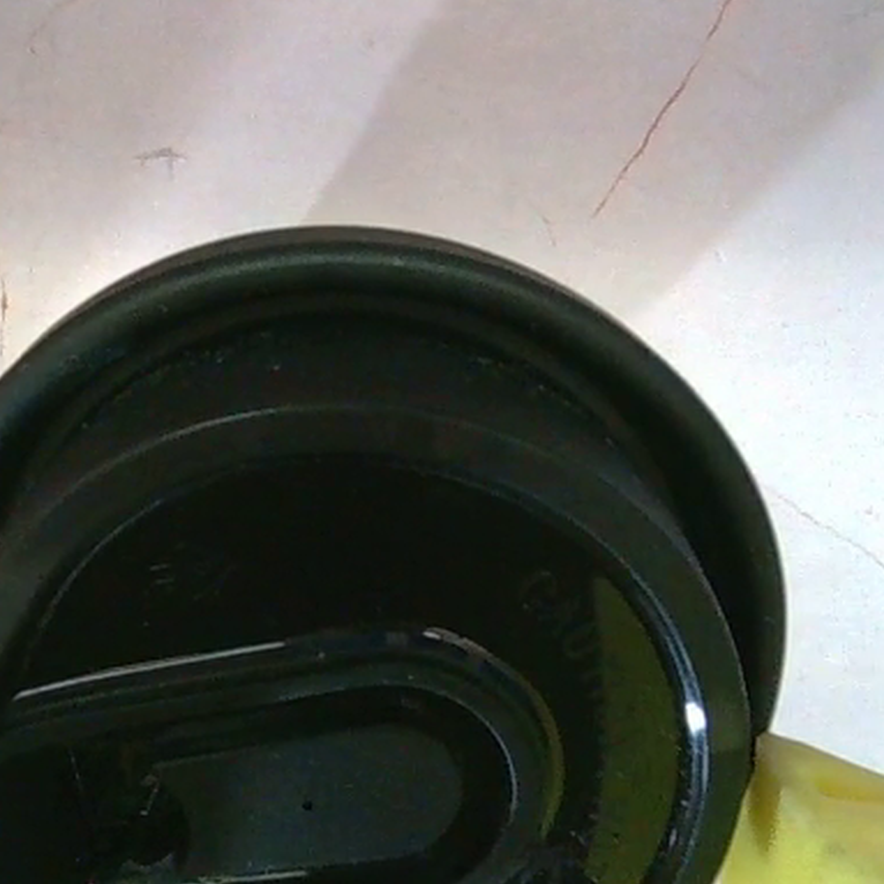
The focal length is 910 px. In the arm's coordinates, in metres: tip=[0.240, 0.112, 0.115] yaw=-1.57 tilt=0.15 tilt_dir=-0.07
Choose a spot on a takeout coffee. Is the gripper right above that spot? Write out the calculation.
Takeout coffee: at (335, 631)
Where the gripper would land: (343, 792)
Error right in the picture ≈ -0.001 m
Error up in the picture ≈ 0.023 m
Picture right, in the arm's axes = (cos(yaw), sin(yaw)) = (cos(-1.57), sin(-1.57)) = (0.001, -1.000)
Picture up, in the arm's axes = (-sin(yaw), cos(yaw)) = (1.000, 0.001)
Move = error right × picture right + error up × picture up = -0.001 × (0.001, -1.000) + 0.023 × (1.000, 0.001) = (0.023, 0.001) m
Goal = tip + move = (0.240, 0.112) + (0.023, 0.001) = (0.263, 0.113) m
Distance to move = √(0.023² + 0.001²) = 0.023 m
Lined up (within 0.02 m)? 0.023 ≥ 0.02, so no
